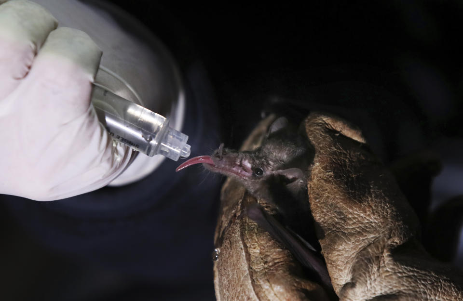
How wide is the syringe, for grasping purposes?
1.5 cm.

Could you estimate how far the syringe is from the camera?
12.3 cm.

